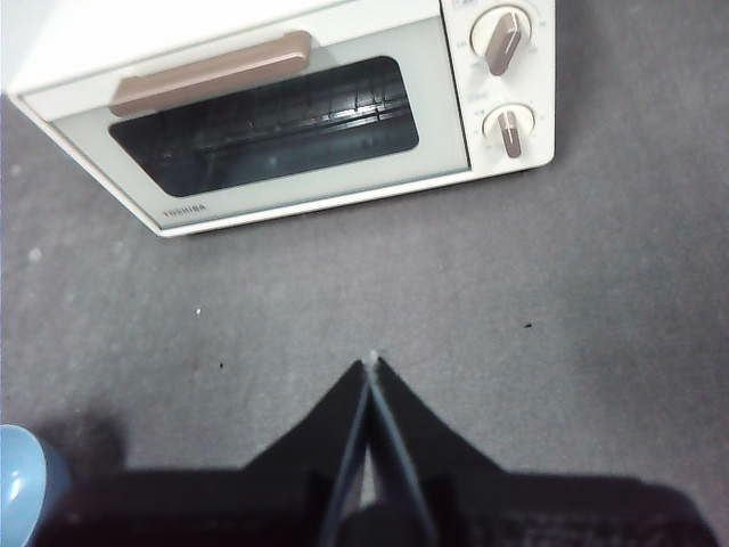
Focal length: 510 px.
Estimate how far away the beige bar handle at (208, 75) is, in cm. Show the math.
Physical span ≈ 13.0 cm
Edge pixels: (110, 103), (310, 48)
Span in pixels = √((310 − 110)² + (103 − 48)²) = 207 px
Distance from the camera = focal length × physical span ÷ span in pixels = 510 × 13.0 ÷ 207 = 32.0 cm
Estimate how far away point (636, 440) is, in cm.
32.0
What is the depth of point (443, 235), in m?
0.436
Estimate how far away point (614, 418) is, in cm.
32.9
